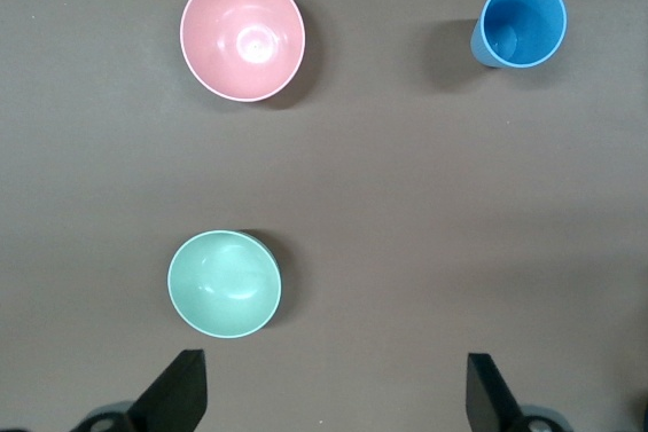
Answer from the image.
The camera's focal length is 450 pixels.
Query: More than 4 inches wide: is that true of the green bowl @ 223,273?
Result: Yes.
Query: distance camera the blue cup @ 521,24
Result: 19.7 inches.
